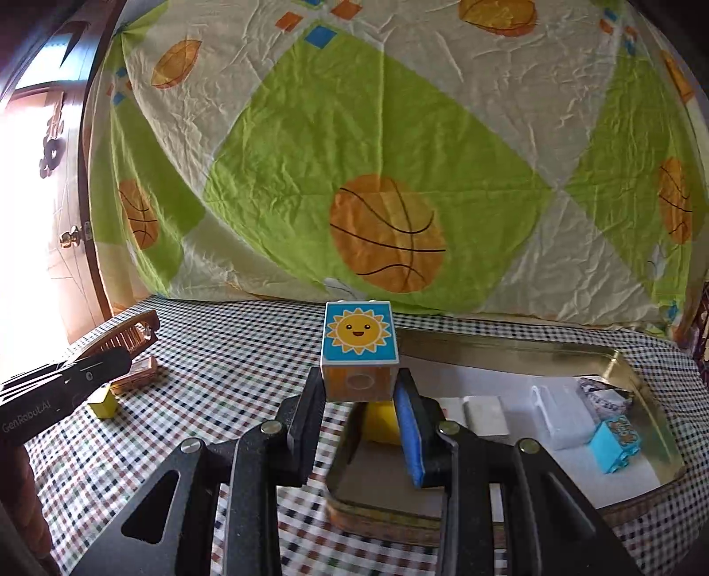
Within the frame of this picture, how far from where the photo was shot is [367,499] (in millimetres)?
152

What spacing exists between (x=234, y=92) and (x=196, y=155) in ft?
0.403

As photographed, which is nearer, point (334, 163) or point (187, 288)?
point (334, 163)

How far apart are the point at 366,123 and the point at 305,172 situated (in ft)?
0.341

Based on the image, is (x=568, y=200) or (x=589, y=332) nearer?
(x=568, y=200)

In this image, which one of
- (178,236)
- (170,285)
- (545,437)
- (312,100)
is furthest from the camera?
(170,285)

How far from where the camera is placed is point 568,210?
0.272 m

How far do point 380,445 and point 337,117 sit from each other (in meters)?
0.369

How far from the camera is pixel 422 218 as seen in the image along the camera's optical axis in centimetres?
32.7

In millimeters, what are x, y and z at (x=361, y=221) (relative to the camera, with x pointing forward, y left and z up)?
(344, -5, 109)

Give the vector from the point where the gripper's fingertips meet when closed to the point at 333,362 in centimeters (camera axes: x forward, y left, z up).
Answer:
(-2.5, 1.0, 1.4)

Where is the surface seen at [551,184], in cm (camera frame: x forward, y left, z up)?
(26.6, -25.7, 15.9)

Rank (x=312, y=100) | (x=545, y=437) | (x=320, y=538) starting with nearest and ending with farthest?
(x=320, y=538)
(x=545, y=437)
(x=312, y=100)

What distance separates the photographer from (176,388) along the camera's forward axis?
0.845 feet

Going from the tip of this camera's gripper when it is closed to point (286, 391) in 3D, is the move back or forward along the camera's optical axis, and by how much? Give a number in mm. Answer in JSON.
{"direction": "forward", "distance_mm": 140}

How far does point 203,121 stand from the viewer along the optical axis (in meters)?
0.315

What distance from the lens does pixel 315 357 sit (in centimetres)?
32.7

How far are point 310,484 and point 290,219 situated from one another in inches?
12.76

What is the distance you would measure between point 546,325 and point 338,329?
382mm

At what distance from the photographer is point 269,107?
0.295 metres

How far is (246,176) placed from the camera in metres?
0.345

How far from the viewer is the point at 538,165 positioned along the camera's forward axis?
262 mm

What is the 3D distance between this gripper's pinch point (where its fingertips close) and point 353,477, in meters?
0.097

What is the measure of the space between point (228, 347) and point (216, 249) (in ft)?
0.636

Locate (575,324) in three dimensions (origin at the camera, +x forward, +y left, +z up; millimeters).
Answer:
(332, -347, -30)

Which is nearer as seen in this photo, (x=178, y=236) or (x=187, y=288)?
(x=178, y=236)

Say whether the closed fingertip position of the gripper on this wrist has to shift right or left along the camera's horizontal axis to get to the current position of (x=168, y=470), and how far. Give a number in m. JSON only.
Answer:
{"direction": "left", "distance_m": 0.054}
